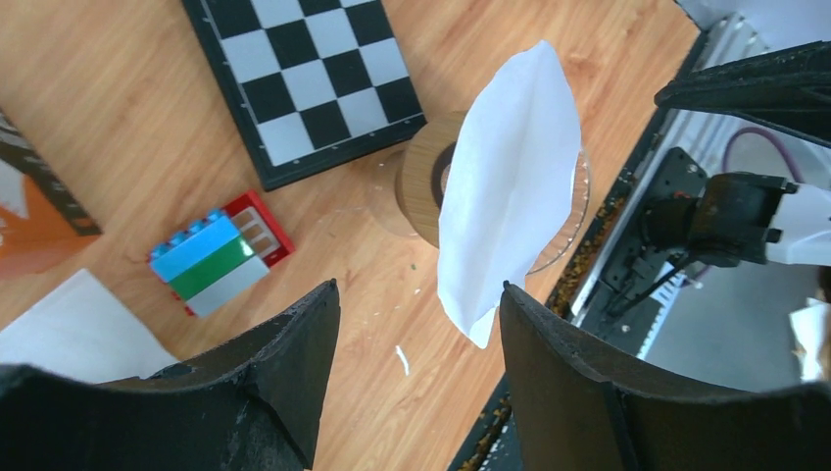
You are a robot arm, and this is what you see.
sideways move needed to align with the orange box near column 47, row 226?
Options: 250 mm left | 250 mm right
250 mm left
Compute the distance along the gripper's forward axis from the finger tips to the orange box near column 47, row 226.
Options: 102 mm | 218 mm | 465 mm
102 mm
